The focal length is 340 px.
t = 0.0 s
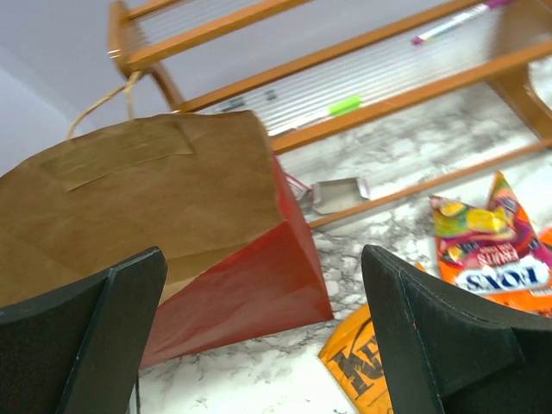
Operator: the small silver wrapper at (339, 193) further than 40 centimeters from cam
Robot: Yes
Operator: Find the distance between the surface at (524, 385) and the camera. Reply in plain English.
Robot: Looking through the camera, the surface at (524, 385) is about 5.7 centimeters away.
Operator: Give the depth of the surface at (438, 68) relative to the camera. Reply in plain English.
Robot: Along the camera's viewing axis, the surface at (438, 68) is 39.9 centimeters out.
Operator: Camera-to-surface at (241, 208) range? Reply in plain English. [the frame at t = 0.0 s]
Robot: The range from the camera to the surface at (241, 208) is 41.9 centimeters.
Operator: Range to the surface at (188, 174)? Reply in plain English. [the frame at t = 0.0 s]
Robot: The distance from the camera to the surface at (188, 174) comes out to 37.2 centimeters.
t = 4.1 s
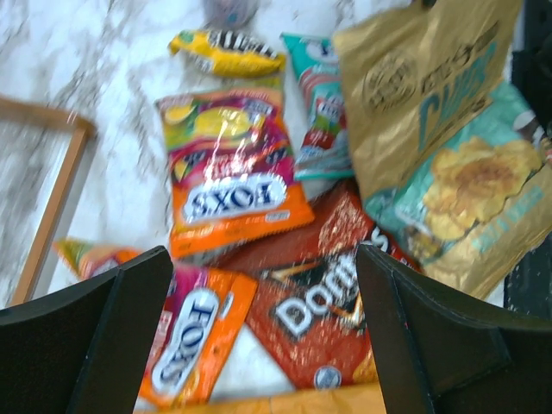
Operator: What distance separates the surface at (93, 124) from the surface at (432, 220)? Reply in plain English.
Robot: distance from the surface at (93, 124) to the surface at (432, 220) is roughly 34.1 centimeters
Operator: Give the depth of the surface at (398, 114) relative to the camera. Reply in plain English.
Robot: The range from the camera to the surface at (398, 114) is 25.3 centimeters.
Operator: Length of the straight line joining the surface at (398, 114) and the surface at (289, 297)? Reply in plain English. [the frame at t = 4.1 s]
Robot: From the surface at (398, 114) to the surface at (289, 297) it is 17.6 centimeters.
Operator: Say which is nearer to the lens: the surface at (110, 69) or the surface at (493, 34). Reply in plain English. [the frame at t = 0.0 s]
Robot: Measured from the camera, the closer of the surface at (110, 69) and the surface at (493, 34) is the surface at (493, 34).
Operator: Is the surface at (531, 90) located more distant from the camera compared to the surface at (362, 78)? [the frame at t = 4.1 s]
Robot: Yes
